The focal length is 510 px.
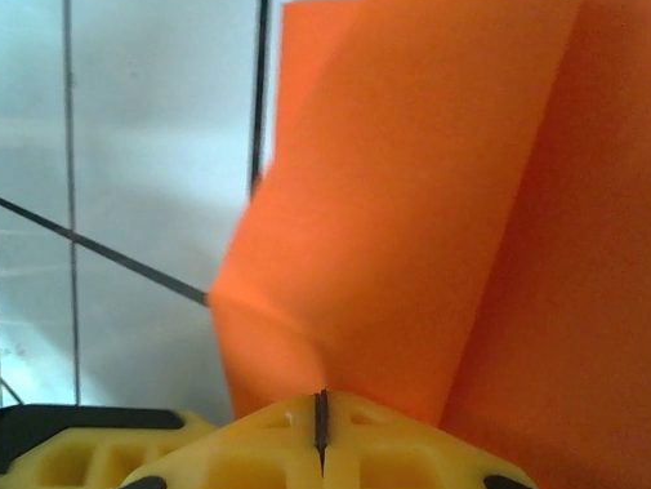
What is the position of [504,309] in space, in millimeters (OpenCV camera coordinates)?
(28, 10, 82)

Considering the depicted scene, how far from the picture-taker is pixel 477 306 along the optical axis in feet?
0.286

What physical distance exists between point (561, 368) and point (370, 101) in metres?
0.054

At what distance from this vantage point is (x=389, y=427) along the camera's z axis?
0.076 meters

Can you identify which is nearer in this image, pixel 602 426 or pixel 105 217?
pixel 602 426

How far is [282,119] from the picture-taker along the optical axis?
0.351 ft

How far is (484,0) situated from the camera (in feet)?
0.248

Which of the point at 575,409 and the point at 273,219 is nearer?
the point at 575,409

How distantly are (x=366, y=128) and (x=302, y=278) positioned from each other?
0.108 ft

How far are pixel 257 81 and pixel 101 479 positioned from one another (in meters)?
0.090

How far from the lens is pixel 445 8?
8.0 cm

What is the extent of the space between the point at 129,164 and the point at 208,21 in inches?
2.11

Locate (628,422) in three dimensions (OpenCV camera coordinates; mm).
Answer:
(42, 25, 72)

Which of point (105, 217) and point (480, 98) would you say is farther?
point (105, 217)

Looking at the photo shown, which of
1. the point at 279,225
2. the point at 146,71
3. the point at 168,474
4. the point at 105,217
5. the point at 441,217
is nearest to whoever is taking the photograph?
the point at 168,474

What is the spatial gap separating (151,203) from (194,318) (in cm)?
3.6

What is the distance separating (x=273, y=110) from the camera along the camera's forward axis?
0.360ft

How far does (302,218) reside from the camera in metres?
0.104

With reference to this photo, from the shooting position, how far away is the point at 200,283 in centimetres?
13.6

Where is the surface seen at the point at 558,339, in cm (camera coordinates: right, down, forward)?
(3.5, 1.4, 7.7)

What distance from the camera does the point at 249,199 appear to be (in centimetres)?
11.6

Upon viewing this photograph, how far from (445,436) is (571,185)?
40 millimetres

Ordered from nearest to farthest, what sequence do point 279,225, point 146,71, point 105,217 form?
point 279,225, point 146,71, point 105,217
